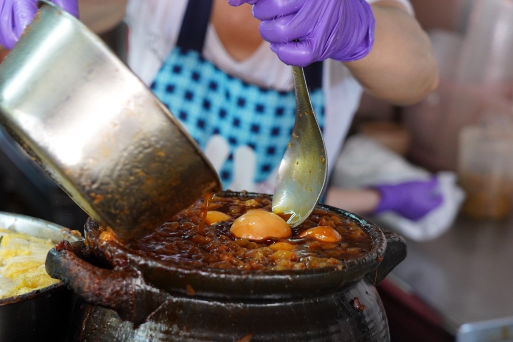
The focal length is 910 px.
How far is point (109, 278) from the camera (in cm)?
71.6
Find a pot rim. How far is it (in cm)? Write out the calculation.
Pixel: (257, 278)
Endpoints: (86, 237), (380, 261)
Size in the image = sqrt((380 - 86)^2 + (261 - 237)^2) = 295 px
Actual size: about 22.8 cm
Distance = focal length * actual size / size in the image = 910 * 22.8 / 295 = 70.3 cm
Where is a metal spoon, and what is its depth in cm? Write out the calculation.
Pixel: (302, 160)
Endpoints: (296, 225), (302, 68)
Size in the image = sqrt((302 - 296)^2 + (225 - 68)^2) = 157 px
Actual size: about 15.8 cm
Distance = focal length * actual size / size in the image = 910 * 15.8 / 157 = 91.6 cm
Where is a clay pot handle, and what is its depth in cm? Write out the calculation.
Pixel: (104, 283)
Endpoints: (47, 254), (155, 309)
Size in the image = sqrt((155 - 47)^2 + (309 - 254)^2) = 121 px
Actual size: about 9.6 cm
Distance = focal length * actual size / size in the image = 910 * 9.6 / 121 = 72.2 cm
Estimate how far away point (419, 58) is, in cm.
122.8
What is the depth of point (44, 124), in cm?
68.8
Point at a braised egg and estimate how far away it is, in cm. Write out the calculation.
Pixel: (260, 226)
Endpoints: (232, 225), (291, 228)
Size in the image = sqrt((291 - 232)^2 + (228 - 225)^2) = 59 px
Actual size: about 5.3 cm
Distance = focal length * actual size / size in the image = 910 * 5.3 / 59 = 81.7 cm
